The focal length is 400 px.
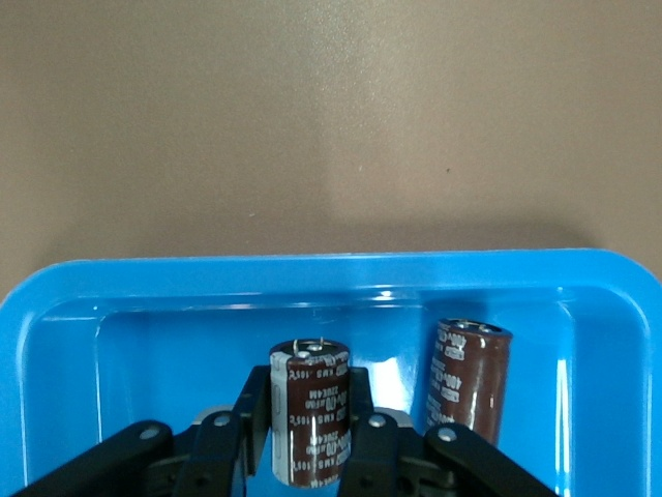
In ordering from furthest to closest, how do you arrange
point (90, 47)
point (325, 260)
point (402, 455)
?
1. point (90, 47)
2. point (325, 260)
3. point (402, 455)

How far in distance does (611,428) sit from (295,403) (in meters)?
0.137

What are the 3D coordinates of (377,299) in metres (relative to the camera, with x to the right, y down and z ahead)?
(0.019, 0.021, 0.179)

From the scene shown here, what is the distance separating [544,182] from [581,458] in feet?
0.416

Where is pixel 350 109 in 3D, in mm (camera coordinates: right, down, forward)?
(7, -64, 177)

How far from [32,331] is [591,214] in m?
0.238

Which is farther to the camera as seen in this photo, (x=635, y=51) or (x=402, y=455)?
(x=635, y=51)

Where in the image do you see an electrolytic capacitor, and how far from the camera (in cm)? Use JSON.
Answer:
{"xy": [308, 410], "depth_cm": 13.7}

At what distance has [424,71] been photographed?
17.8 cm

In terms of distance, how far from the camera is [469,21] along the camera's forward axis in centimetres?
17.7

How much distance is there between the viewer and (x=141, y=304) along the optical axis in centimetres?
16.5

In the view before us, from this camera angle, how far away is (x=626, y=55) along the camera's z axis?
0.591 feet

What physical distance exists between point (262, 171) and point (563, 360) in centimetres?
16.2

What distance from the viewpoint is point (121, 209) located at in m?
0.176

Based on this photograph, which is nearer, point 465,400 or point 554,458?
point 465,400

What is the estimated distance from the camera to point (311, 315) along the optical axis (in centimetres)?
17.9

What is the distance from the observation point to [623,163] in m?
0.182

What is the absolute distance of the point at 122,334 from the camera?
17.6 centimetres
